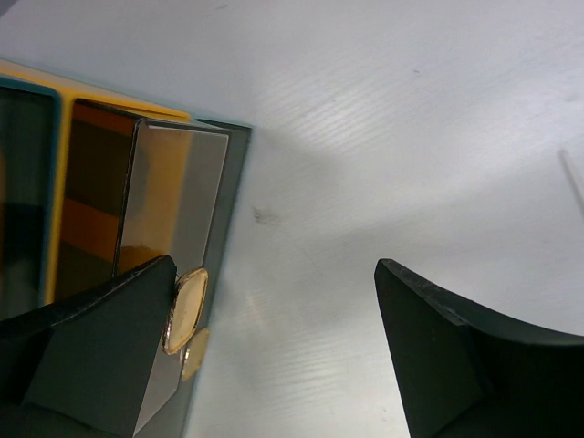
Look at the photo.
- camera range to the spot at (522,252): 214 mm
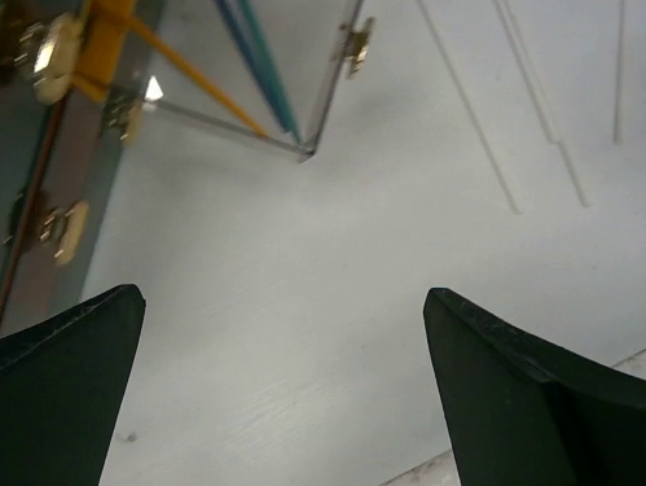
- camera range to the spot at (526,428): 86 mm
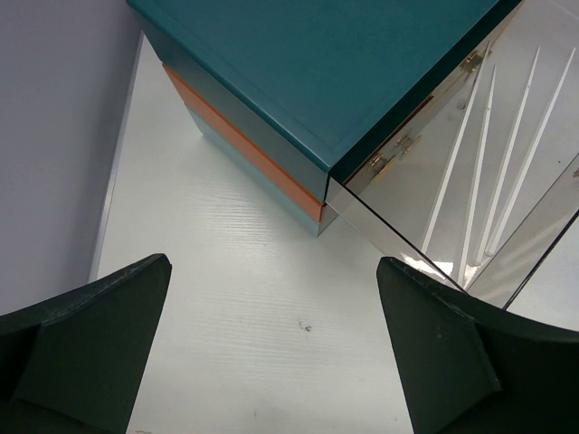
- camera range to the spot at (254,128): 286 mm
